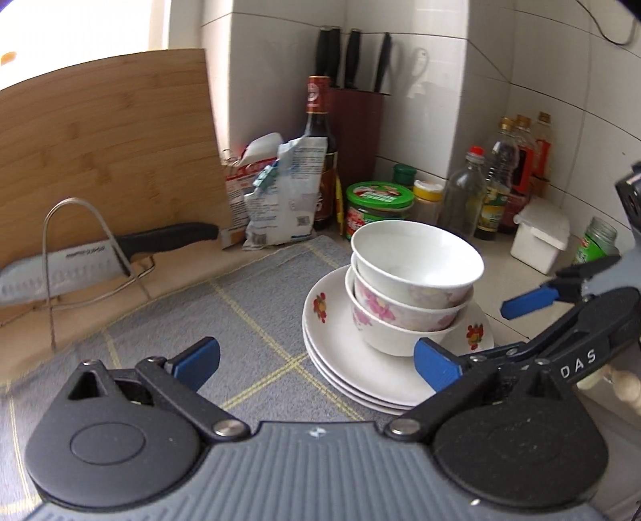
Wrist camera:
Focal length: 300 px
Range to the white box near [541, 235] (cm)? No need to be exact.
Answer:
40cm
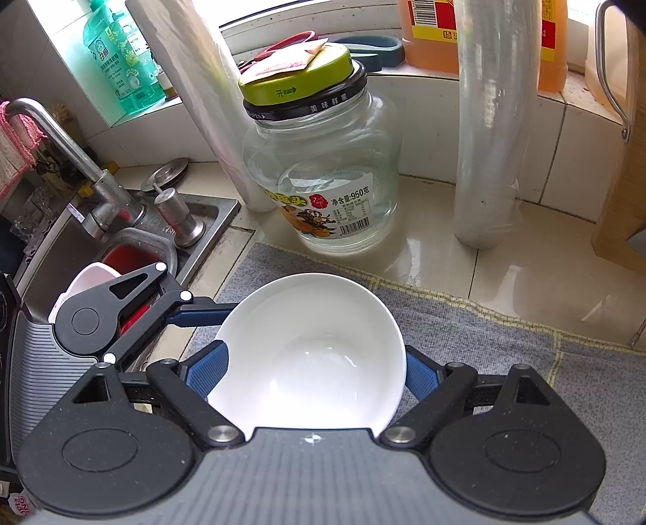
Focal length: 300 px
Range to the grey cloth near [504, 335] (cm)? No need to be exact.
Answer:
17cm
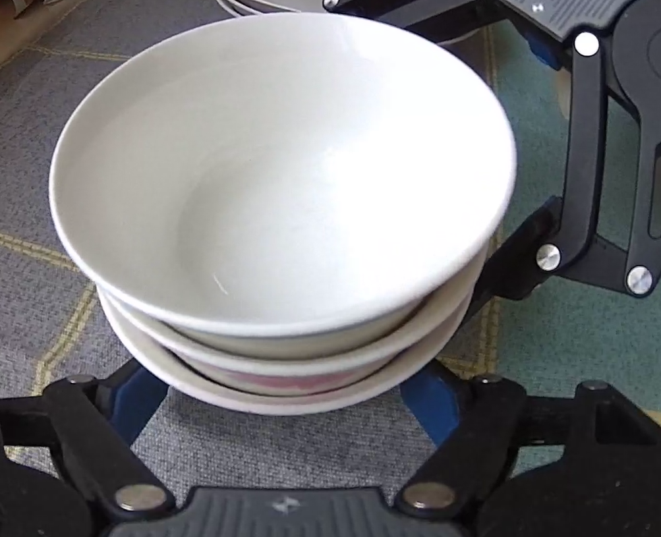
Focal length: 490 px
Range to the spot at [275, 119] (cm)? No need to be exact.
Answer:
15cm
